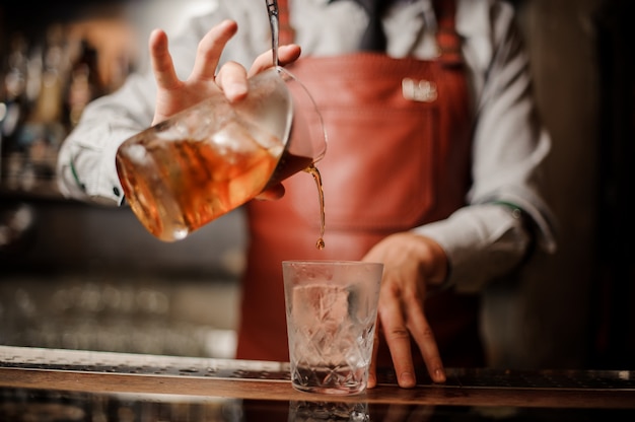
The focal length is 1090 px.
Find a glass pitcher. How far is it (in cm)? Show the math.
Pixel: (219, 155)
Edges: (128, 202), (314, 104)
Size in the image = sqrt((314 - 128)**2 + (202 - 104)**2) = 210 px
Real size ~ 15.5 cm
Distance = focal length * real size / size in the image = 1090 * 15.5 / 210 = 80.5 cm
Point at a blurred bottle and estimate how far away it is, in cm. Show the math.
Pixel: (83, 82)
Edges: (73, 126), (90, 45)
Size in the image = sqrt((90 - 73)**2 + (126 - 45)**2) = 83 px
Real size ~ 13.2 cm
Distance = focal length * real size / size in the image = 1090 * 13.2 / 83 = 173.3 cm
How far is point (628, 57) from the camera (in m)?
1.517
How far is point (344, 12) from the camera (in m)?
1.305
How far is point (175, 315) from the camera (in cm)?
175.5
